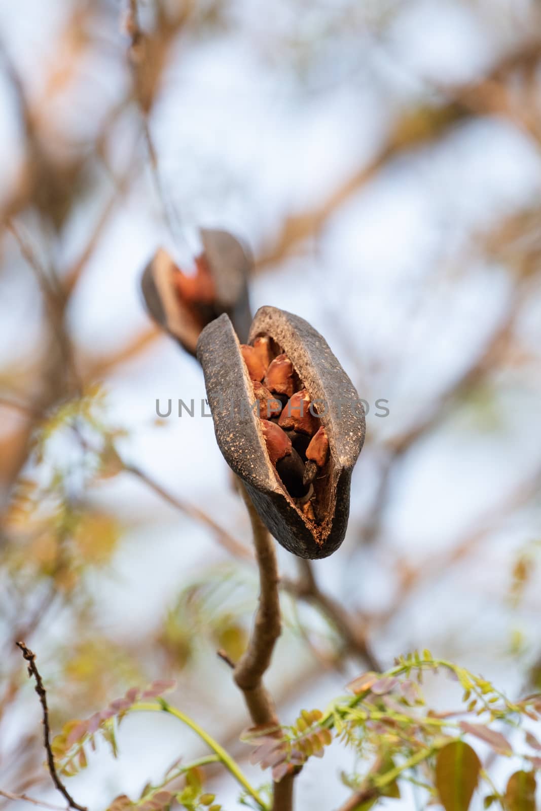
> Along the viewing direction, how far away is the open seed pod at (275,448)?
About 39.9 cm.
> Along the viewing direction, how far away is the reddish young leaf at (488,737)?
About 41.5 cm.
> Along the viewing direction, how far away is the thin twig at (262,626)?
About 43.4 cm.
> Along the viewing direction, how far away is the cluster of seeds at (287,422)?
About 40.8 cm.
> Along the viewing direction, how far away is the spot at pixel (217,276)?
About 56.7 cm.
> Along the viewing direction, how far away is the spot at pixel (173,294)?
About 58.3 cm.
